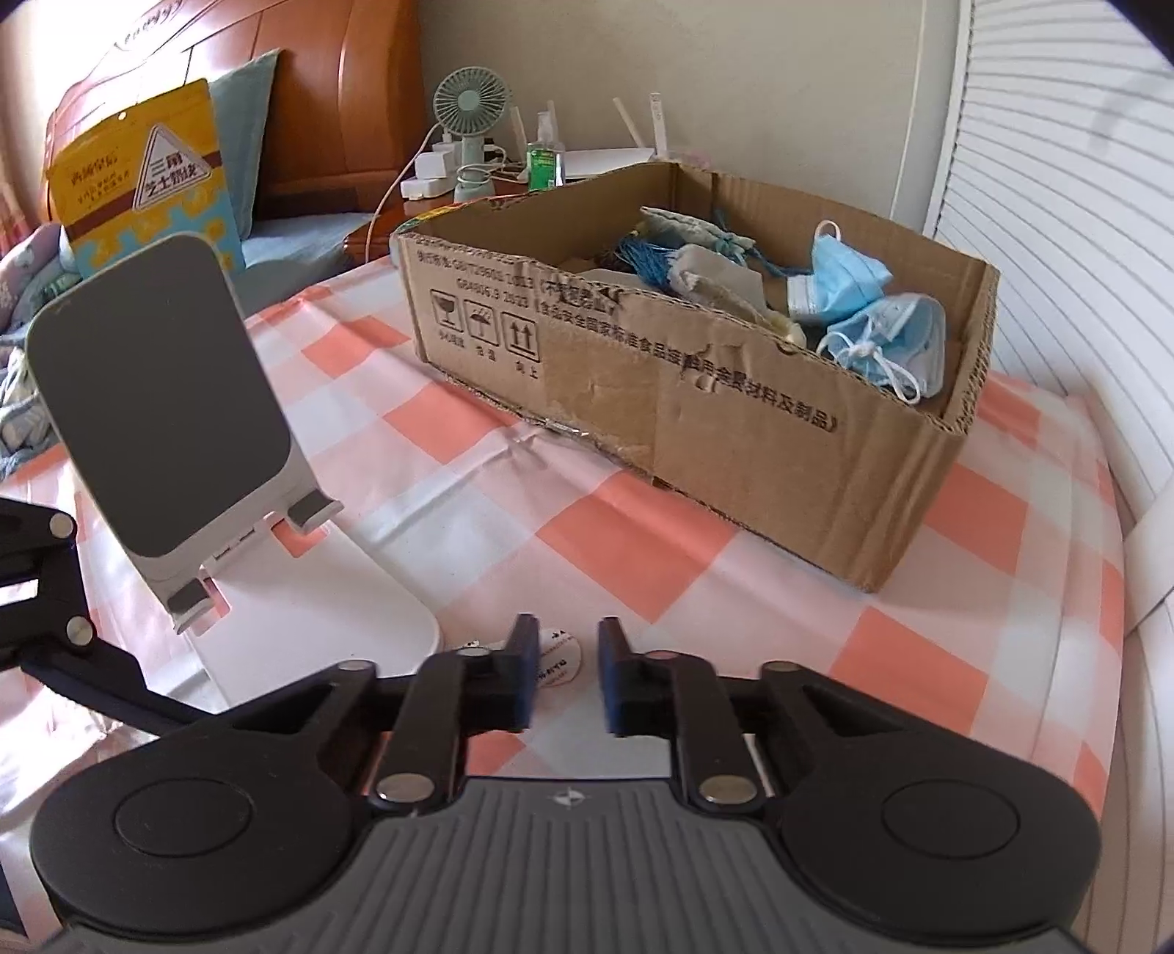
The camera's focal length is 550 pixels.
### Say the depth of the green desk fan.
566 millimetres

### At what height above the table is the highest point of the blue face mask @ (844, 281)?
65 millimetres

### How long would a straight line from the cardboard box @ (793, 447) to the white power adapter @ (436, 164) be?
781 millimetres

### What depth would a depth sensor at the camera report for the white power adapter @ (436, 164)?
700 millimetres

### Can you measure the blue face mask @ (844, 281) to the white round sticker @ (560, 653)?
215 millimetres

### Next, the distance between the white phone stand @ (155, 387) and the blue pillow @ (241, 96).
974 millimetres

